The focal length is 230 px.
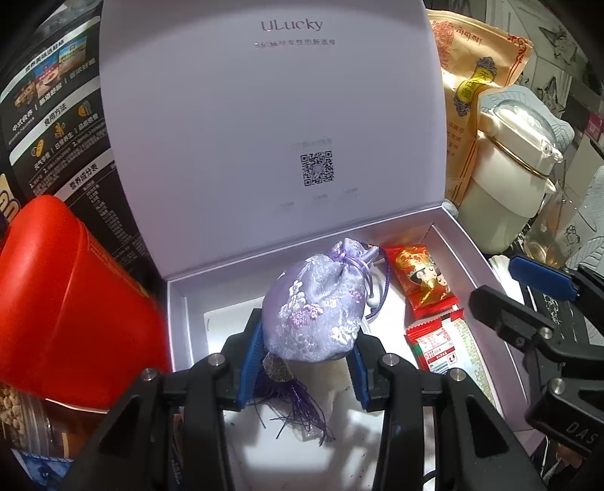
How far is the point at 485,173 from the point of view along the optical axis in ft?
0.477

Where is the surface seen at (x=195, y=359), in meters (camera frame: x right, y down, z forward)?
(-0.068, 0.067, 0.128)

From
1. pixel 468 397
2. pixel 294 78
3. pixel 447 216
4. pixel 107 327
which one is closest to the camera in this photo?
pixel 468 397

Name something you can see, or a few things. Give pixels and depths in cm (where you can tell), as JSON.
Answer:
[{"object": "open lilac box", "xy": [472, 264], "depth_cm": 14.7}, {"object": "red canister", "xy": [67, 302]}, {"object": "lilac embroidered pouch", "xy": [318, 309], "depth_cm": 8.6}, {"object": "red candy wrapper", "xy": [422, 279], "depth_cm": 15.7}, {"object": "long red-and-white snack packet", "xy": [442, 347], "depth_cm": 14.4}]

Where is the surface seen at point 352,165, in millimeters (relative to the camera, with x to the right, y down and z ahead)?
(31, -54, 129)

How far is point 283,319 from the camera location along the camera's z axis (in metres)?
0.089

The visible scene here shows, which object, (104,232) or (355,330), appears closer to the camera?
(355,330)

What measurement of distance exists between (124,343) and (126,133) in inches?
4.18

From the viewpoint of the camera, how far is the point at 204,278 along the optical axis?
139 millimetres

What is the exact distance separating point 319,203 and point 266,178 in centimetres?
3.6

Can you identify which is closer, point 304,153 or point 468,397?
point 468,397

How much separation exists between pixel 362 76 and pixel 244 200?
0.332 feet

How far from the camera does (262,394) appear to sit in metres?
0.136

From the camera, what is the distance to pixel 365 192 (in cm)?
14.0

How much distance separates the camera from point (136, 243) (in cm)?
13.7

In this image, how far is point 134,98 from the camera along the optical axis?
0.075 metres

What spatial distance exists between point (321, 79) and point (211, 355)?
14.0 cm

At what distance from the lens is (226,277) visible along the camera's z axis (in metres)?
0.144
